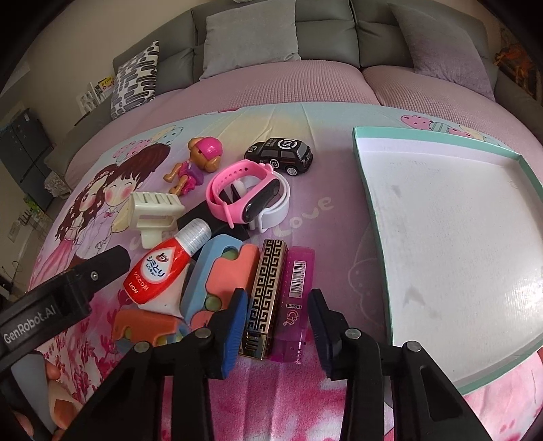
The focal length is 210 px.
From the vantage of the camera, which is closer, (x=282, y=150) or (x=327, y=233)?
(x=327, y=233)

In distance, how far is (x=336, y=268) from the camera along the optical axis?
140 mm

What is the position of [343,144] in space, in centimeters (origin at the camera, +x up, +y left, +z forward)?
(10.7, -7.7, 21.0)

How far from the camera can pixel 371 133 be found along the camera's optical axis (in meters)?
0.174

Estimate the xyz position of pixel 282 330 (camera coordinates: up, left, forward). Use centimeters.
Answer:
(-5.4, -0.4, 11.6)

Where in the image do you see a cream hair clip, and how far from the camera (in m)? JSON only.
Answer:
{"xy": [153, 210], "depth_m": 0.157}

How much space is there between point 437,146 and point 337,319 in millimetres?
222

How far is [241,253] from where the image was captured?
141mm

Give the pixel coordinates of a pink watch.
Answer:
(244, 190)

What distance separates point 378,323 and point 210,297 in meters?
0.108

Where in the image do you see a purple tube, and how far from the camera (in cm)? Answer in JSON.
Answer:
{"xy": [294, 299], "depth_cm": 12.5}

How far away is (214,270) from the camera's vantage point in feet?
0.428

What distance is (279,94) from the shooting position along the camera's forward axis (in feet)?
1.169

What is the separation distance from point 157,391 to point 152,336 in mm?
78

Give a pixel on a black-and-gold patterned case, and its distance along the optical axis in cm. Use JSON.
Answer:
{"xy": [266, 292], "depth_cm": 12.3}

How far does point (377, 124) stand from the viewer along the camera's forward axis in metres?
0.225

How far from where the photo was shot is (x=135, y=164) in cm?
29.0

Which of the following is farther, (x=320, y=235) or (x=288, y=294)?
(x=320, y=235)

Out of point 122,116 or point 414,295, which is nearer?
point 414,295

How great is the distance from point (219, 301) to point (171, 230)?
0.357ft

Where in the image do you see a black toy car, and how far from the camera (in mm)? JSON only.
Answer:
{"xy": [280, 154], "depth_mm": 187}

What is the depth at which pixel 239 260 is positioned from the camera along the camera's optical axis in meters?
0.139
